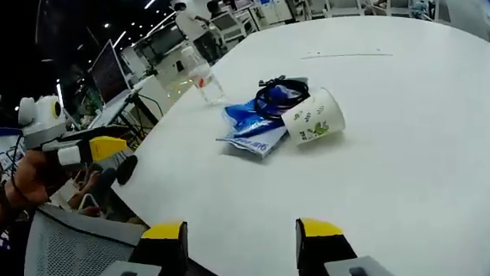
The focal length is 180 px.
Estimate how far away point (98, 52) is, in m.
3.571
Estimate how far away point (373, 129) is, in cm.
22.5
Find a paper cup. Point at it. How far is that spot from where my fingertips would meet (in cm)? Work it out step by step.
Where the fingertips would meet: pixel (255, 219), depth ≈ 12.8 cm
Paper cup: pixel (316, 118), depth ≈ 22.8 cm
Ahead = object depth − fingertip depth = 22.8 − 12.8 = 10.0 cm
Right of the fingertips ≈ 9.1 cm
Down from the fingertips ≈ -9.2 cm
Total distance = √(ahead² + right² + down²) = √(10.0² + 9.1² + (-9.2)²) = 16.4 cm
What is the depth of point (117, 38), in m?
4.038
